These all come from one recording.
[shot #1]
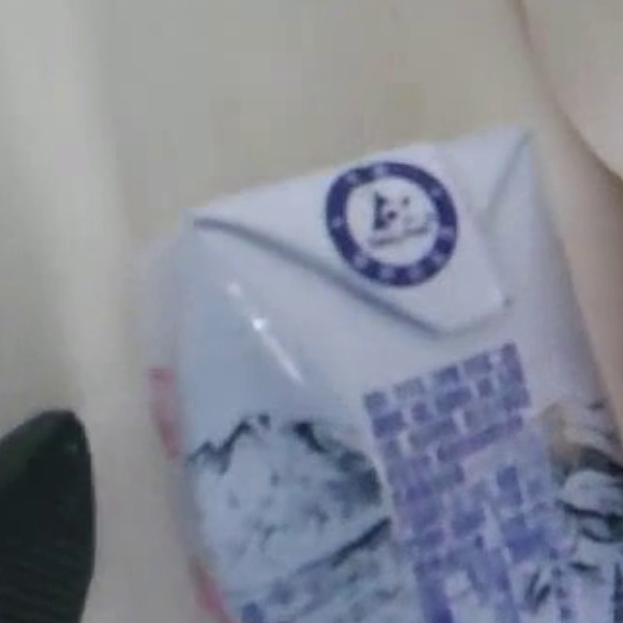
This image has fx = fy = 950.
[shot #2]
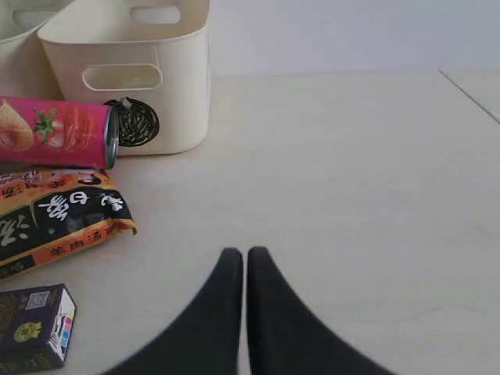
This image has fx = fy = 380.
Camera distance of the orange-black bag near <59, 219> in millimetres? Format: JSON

{"result_mm": 324}

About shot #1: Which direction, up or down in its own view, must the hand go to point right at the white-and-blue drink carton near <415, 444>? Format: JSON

{"result": "up"}

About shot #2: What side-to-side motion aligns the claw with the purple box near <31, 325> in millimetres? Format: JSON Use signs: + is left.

{"left_mm": 142}

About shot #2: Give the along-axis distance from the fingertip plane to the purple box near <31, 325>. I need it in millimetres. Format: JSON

{"result_mm": 106}

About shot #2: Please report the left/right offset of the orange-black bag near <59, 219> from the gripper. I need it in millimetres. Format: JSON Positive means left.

{"left_mm": 155}

